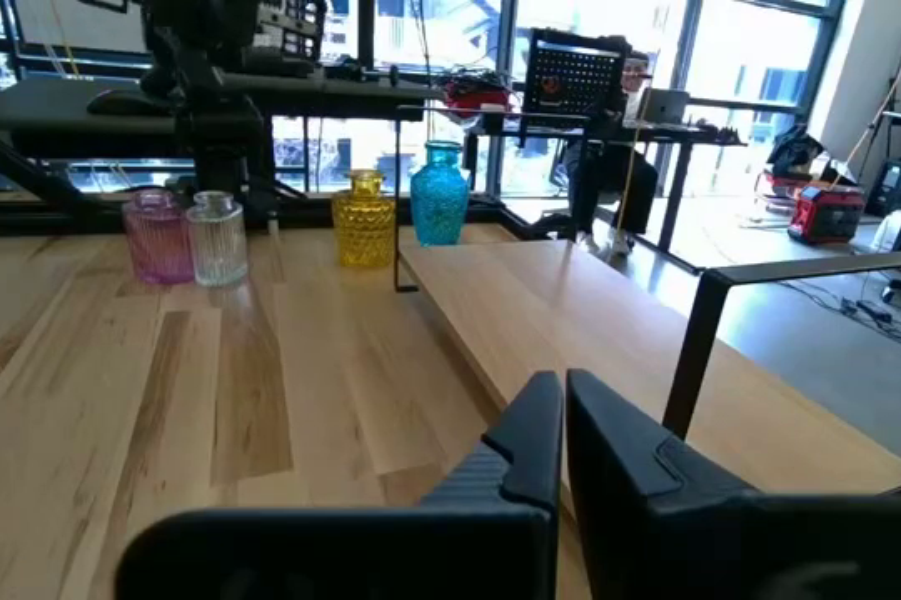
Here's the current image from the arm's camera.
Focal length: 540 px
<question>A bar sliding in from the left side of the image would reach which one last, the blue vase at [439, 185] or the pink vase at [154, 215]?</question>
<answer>the blue vase</answer>
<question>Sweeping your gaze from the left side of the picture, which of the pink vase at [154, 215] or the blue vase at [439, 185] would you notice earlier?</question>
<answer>the pink vase</answer>
